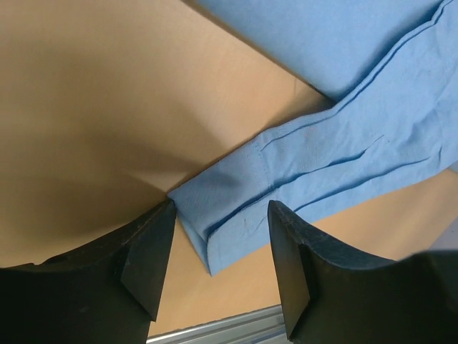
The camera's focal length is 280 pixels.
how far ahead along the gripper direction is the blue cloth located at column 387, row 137 0.072 meters
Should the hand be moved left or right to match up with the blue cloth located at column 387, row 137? Right
